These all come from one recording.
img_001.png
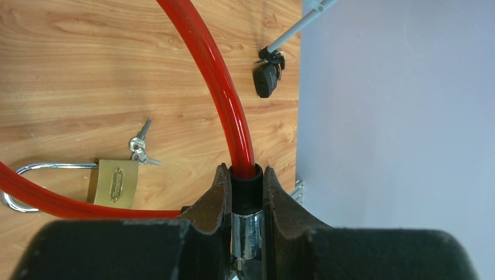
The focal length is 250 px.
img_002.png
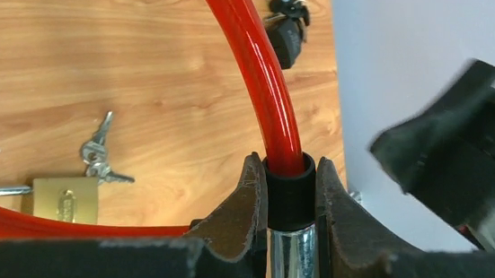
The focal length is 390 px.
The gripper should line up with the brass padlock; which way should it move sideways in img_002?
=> left
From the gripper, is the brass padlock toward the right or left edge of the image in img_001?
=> left
